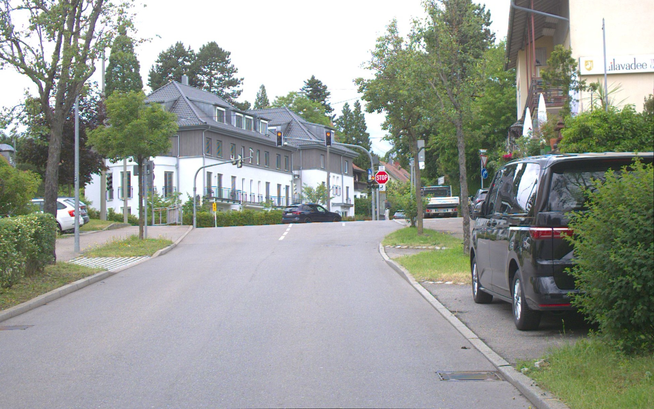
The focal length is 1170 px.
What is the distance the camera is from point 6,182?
36.2m

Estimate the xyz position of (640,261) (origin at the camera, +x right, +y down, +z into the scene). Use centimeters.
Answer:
(236, 45, 875)

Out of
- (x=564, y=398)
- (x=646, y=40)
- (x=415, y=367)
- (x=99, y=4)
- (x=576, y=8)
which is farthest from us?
(x=576, y=8)

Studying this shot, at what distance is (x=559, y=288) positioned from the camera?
38.2 ft

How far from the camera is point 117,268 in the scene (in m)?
25.2

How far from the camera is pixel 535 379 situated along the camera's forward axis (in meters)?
9.37

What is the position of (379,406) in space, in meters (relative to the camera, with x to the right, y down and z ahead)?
(0.40, 1.49, 8.48)

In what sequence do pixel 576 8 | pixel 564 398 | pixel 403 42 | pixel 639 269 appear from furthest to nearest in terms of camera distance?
pixel 576 8, pixel 403 42, pixel 639 269, pixel 564 398

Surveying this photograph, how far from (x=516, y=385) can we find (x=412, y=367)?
132 centimetres

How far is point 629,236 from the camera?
894cm

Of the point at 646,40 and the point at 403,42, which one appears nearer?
the point at 403,42

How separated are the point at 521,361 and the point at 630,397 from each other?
2716 millimetres

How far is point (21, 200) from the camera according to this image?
1451 inches

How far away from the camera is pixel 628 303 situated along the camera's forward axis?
29.5ft

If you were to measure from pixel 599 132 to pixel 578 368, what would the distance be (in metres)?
16.9

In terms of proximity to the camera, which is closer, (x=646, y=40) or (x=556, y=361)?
(x=556, y=361)

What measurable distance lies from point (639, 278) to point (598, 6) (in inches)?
1295

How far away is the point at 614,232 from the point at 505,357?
2.21 meters

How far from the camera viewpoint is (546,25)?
155 ft

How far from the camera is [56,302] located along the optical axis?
17.4m

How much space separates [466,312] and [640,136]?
11596 millimetres

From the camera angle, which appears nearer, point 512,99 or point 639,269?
point 639,269

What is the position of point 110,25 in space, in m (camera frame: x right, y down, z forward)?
(-4.28, -3.47, 23.37)
